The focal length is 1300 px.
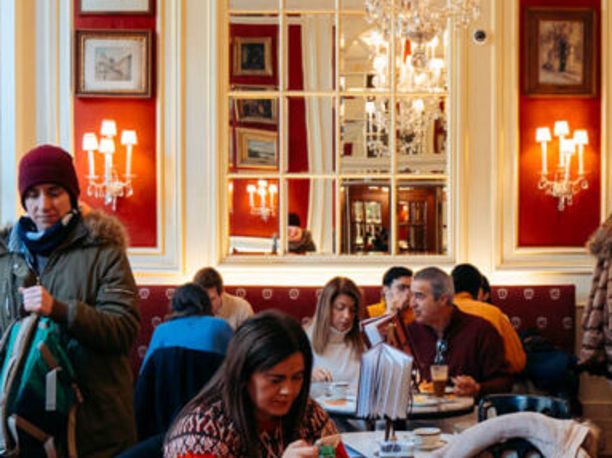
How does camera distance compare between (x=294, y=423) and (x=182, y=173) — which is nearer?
(x=294, y=423)

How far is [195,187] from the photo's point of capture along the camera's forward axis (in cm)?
972

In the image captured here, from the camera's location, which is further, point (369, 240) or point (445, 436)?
point (369, 240)

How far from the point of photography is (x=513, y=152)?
32.0 feet

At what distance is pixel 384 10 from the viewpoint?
795 cm

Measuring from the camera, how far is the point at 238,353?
3.50 m

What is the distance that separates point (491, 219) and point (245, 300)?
6.80 feet

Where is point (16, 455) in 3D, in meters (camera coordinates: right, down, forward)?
(-0.94, 0.73, 4.25)

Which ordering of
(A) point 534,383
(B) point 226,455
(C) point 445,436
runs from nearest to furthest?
(B) point 226,455 → (C) point 445,436 → (A) point 534,383

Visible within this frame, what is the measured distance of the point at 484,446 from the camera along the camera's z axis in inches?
155

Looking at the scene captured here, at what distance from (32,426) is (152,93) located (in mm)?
5659

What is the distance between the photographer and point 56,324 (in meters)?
4.33

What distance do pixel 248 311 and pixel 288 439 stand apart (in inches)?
178

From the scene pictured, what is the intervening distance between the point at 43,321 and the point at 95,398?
1.13 feet

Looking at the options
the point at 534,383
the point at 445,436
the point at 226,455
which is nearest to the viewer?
the point at 226,455

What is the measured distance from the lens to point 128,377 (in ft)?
15.1

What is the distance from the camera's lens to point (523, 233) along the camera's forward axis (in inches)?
385

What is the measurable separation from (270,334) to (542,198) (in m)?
6.58

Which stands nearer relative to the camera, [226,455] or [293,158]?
[226,455]

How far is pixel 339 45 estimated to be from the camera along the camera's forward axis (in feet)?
32.9

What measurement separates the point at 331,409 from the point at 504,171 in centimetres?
439

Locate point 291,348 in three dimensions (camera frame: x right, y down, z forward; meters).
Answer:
(-0.04, 0.32, 3.51)

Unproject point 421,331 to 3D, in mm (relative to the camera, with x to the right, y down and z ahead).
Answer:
(555, 491, 6325)
